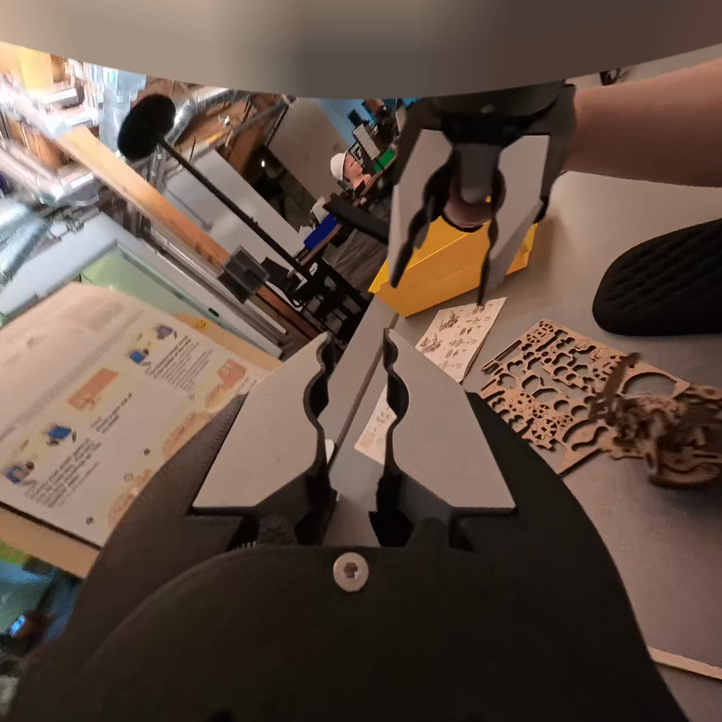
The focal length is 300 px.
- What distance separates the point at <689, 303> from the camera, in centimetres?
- Depth: 25.1 cm.
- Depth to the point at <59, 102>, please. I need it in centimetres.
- Maybe 227.5 cm.
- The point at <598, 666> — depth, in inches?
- The point at <598, 666> sits about 1.6 in away.
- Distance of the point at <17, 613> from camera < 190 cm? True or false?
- False
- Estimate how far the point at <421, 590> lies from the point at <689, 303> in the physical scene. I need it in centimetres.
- That's roughly 34.2 cm.
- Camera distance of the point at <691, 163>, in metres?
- Looks like 0.235 m.
